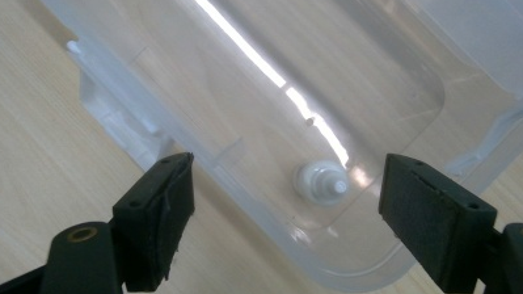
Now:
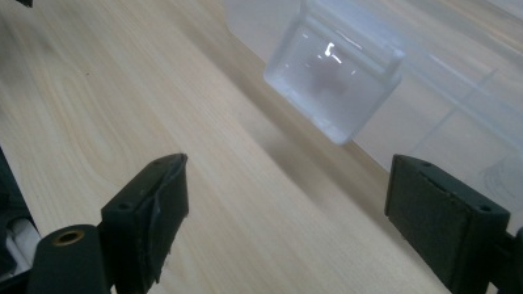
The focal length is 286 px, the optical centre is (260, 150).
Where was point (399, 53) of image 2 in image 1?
[152, 127]
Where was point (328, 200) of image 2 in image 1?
hidden
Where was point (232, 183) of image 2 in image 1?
[96, 181]
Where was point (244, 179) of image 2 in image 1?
[106, 177]
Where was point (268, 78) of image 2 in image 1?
[86, 105]
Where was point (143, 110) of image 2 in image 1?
[0, 113]
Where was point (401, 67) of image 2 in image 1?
[160, 136]
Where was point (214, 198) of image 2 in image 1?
[82, 197]
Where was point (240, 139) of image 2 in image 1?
[99, 139]
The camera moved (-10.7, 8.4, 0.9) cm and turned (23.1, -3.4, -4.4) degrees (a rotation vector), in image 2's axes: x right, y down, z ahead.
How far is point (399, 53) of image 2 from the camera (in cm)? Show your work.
Same point in image 1: (152, 127)
Lens distortion: small
Without the rotation = (152, 127) rotated by (-23.1, 3.4, 4.4) degrees = (164, 237)
Shift in x = 164 - 399 = -235 px
Pixels from centre = 164 - 260 = -96 px
Depth = (focal length * move right - pixels from centre * move ahead) / shift = (286 * (-10.7) - (-96) * 0.9) / (-235) = (-3060.2 - (-86.4)) / (-235) = -2973.8 / (-235) = 12.7 cm
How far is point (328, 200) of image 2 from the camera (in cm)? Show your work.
Same point in image 1: hidden, so can't triangulate
Estimated depth ~ 19.9 cm
